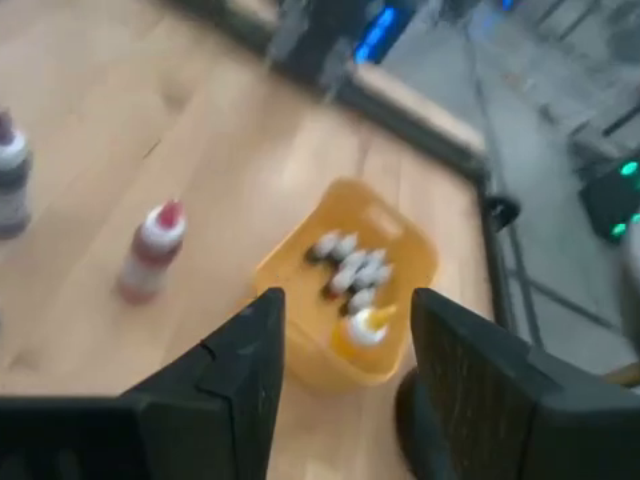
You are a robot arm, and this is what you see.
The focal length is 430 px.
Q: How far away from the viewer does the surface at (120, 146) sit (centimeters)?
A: 43.4 centimeters or so.
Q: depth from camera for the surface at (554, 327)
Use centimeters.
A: Around 229.6 centimeters.
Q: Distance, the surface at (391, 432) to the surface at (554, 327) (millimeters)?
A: That's roughly 2224 millimeters.
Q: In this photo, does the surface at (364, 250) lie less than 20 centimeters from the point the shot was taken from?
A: nope
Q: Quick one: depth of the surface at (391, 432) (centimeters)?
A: Depth: 41.1 centimeters.
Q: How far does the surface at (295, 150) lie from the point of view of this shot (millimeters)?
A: Around 579 millimeters.
